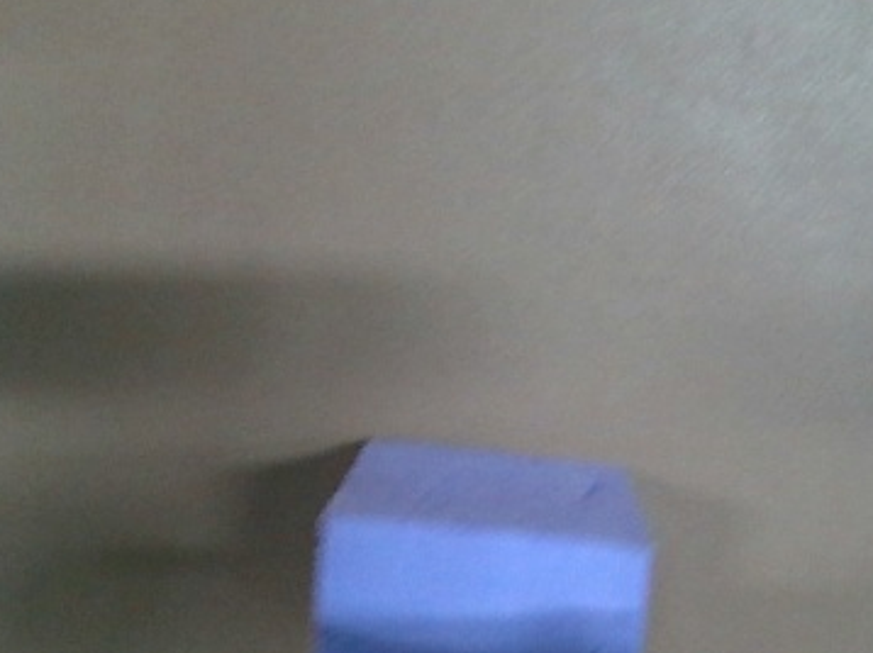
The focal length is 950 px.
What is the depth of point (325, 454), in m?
0.230
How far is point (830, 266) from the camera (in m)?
0.224
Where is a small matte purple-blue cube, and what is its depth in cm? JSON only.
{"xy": [481, 576], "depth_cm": 16.5}
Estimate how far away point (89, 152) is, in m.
0.219
